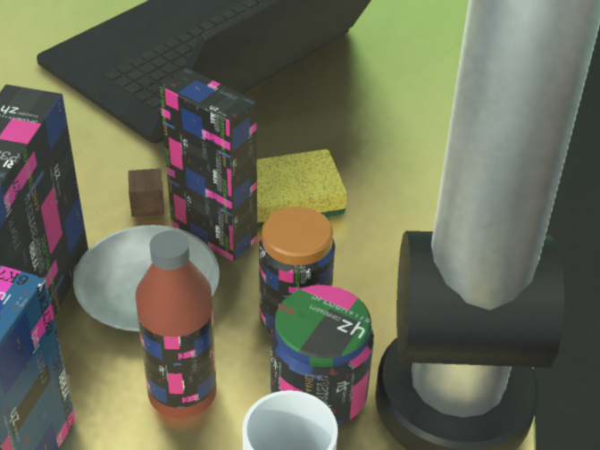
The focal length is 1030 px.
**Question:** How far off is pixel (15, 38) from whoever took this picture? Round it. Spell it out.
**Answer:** one hundred thirty centimetres

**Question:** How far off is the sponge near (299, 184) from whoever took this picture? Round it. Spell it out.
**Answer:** one hundred seven centimetres

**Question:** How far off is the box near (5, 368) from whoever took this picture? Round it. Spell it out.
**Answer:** seventy-three centimetres

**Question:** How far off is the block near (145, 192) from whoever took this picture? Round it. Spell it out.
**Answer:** one hundred five centimetres

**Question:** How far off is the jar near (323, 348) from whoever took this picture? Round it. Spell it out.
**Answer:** eighty-two centimetres

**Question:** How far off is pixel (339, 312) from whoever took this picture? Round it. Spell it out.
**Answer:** eighty-five centimetres

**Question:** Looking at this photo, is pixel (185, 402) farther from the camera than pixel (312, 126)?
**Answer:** no

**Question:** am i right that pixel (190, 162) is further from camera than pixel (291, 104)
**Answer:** no

